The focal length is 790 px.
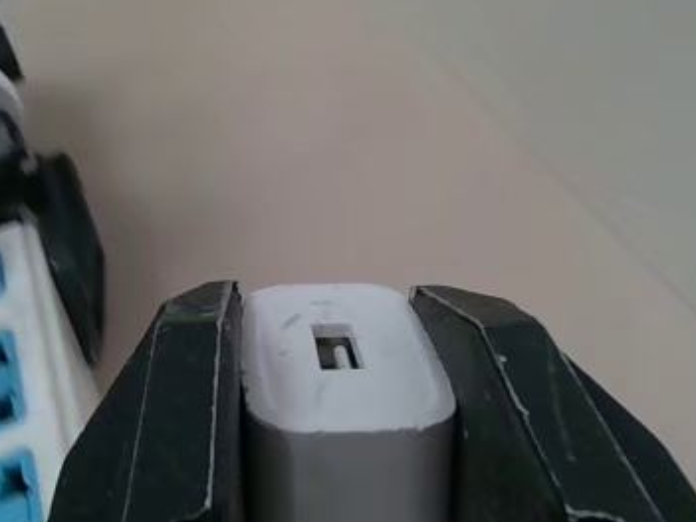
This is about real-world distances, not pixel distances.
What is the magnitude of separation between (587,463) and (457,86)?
35.4cm

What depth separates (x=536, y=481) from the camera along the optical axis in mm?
64

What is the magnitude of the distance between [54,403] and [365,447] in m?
0.150

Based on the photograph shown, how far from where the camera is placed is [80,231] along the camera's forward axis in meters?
0.254

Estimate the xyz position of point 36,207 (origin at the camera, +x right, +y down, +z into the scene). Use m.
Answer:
(-0.107, -0.018, 0.258)

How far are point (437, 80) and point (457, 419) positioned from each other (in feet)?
1.127

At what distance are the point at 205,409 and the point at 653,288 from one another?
10.53 inches

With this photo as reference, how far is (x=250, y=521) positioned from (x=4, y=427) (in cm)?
14.1

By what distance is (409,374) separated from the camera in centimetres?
8.2

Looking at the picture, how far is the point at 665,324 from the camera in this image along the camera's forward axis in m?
0.291

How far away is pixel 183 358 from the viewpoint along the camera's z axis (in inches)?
2.89

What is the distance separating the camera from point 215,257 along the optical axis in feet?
1.008

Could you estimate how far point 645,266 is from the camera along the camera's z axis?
31.1 centimetres

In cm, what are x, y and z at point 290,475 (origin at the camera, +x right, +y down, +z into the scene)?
(-0.6, 2.1, 7.6)

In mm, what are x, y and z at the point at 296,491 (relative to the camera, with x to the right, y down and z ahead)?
(-5, 22, 76)

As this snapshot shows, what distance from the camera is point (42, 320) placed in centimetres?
22.2

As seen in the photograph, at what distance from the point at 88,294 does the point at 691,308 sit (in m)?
0.214

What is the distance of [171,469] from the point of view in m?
0.061
